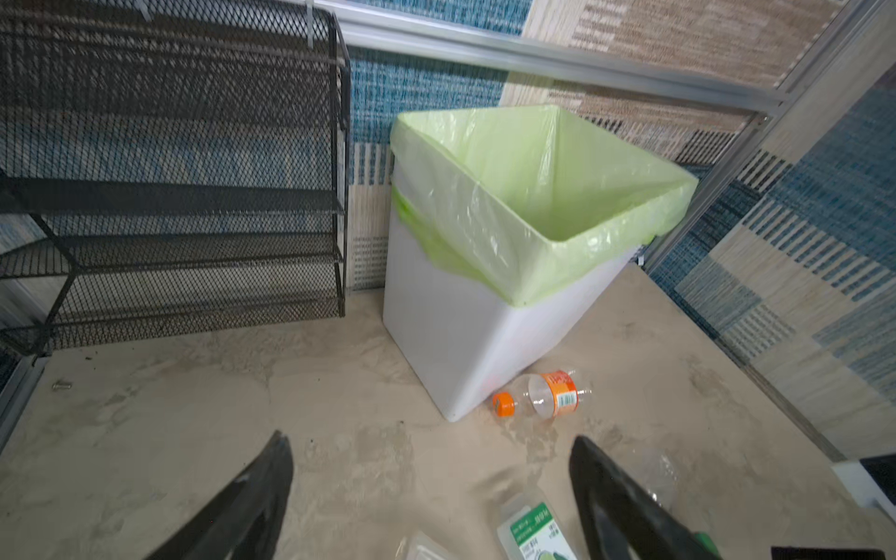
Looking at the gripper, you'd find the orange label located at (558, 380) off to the right in this shot.
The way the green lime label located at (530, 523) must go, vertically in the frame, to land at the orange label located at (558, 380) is up.
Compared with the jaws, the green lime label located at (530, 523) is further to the right in the image.
